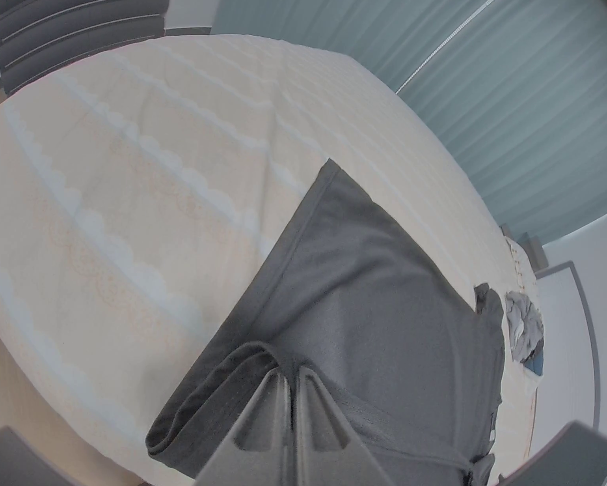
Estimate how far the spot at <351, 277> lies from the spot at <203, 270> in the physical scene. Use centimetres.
The real-world distance between the spot at <203, 270> and the spot at <351, 277> is approximately 11.5 cm.
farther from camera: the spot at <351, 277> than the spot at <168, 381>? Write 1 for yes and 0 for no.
1
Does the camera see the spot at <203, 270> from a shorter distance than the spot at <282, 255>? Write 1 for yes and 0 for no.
1
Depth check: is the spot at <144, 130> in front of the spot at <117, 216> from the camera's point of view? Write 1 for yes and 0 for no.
0
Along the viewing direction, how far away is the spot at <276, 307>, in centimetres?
From the viewpoint of this photo, the spot at <276, 307> is 12.8 cm away.
